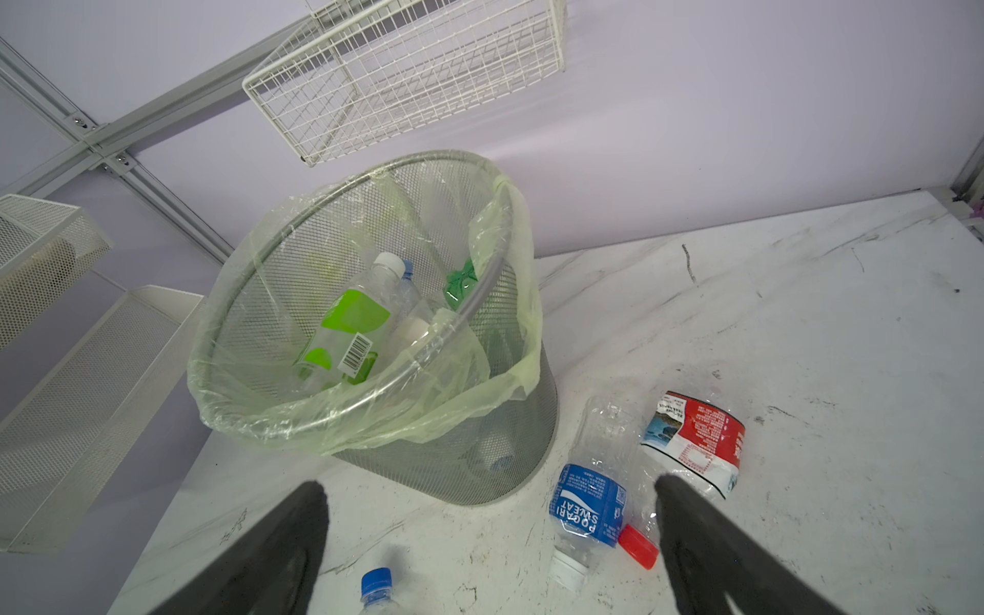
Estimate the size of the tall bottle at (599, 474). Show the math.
Real size ≈ 18.5 cm
Edge pixels: (563, 585), (623, 403)
Size in the image = √((623 − 563)² + (585 − 403)²) = 192 px
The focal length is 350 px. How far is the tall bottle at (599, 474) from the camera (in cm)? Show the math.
Depth = focal length × real size / size in the image = 350 × 18.5 / 192 = 33.7 cm
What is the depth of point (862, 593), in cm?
26.4
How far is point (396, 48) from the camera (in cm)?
40.9
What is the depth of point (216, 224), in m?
0.69
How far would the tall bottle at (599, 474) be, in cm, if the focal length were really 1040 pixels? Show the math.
Depth = focal length × real size / size in the image = 1040 × 18.5 / 192 = 100.2 cm
